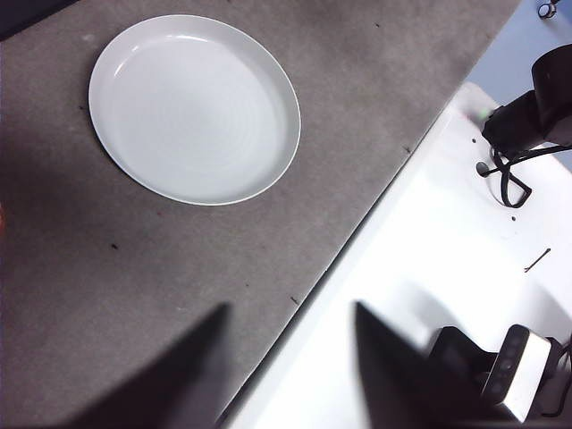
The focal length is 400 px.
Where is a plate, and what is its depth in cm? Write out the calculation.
Location: (194, 107)
Opposite edges: (96, 61), (292, 158)
Span in pixels = √((292 - 96)² + (158 - 61)²) = 219 px
Real span ≈ 18.7 cm
Distance = focal length · real span / span in pixels = 400 · 18.7 / 219 = 34.2 cm
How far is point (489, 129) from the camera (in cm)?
50.4
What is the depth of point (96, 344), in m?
0.304
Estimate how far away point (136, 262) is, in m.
0.329
